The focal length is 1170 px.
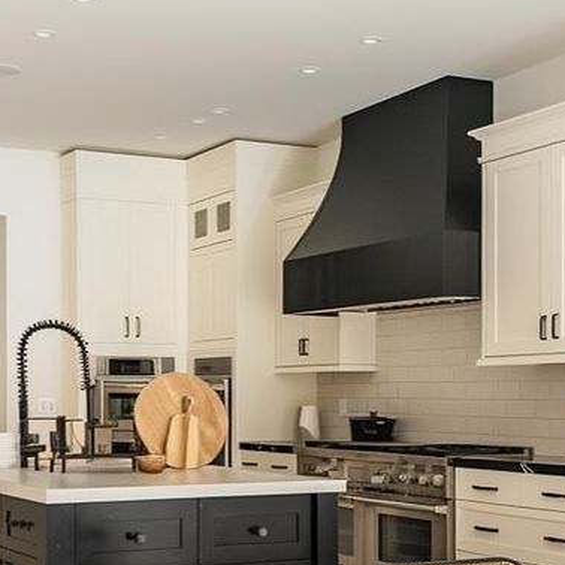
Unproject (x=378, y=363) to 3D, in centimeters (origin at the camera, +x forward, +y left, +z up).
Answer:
(699, -57, -49)

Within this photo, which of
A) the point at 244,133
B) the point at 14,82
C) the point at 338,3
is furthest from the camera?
the point at 244,133

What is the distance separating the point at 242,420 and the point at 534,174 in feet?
8.47

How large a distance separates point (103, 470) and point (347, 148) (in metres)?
3.04

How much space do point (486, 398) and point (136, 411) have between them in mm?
2540

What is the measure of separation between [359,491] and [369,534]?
0.78ft

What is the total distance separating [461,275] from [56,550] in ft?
9.49

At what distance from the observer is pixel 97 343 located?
7370mm

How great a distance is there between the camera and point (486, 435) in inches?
241

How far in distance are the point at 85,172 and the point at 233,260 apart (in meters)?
1.13

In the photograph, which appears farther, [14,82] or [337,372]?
[337,372]

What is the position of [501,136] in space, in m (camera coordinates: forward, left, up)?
(5.59, -1.00, 0.66)

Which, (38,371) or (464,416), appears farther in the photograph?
(38,371)

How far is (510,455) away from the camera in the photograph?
5.65m

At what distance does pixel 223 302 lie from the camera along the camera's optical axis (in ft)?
24.1

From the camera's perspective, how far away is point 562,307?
519 cm

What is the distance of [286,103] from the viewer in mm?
6499

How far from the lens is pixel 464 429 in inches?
247

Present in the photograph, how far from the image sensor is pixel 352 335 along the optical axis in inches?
274

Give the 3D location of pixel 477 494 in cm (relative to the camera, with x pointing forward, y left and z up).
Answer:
(518, -86, -93)

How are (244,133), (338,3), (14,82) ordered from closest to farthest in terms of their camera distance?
(338,3)
(14,82)
(244,133)

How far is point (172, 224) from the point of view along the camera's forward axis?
7.75m

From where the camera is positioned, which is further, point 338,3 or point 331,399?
point 331,399
